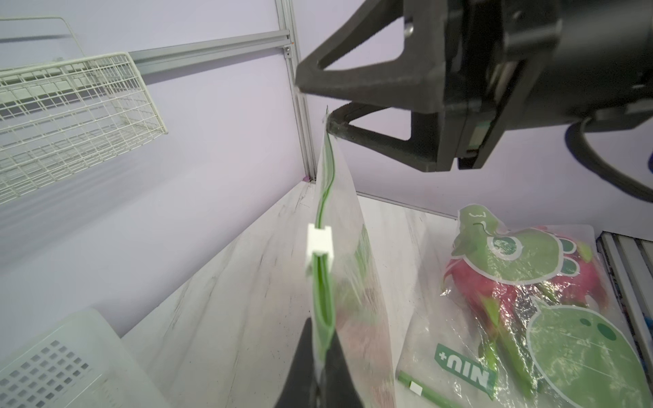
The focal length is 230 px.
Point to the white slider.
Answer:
[320,243]

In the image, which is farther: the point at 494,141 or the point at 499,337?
the point at 499,337

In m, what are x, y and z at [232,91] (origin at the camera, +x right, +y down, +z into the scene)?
(-0.202, -0.232, 0.522)

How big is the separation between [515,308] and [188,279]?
60.9cm

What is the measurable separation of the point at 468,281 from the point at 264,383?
33.3 cm

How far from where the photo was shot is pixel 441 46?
8.2 cm

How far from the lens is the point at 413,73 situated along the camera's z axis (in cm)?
8.6

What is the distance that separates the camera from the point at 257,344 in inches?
15.12

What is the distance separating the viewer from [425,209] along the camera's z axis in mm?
610

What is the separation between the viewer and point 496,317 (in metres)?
0.306

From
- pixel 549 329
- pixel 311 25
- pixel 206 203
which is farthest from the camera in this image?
pixel 311 25

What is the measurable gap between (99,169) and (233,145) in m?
0.250

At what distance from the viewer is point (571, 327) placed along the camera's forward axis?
278mm

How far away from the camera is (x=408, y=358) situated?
34.1 cm

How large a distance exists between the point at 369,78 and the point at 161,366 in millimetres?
498

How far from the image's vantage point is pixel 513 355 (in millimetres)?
285

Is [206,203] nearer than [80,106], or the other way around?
[80,106]

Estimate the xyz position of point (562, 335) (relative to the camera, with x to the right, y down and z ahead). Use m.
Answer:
(0.291, 0.153, 0.277)
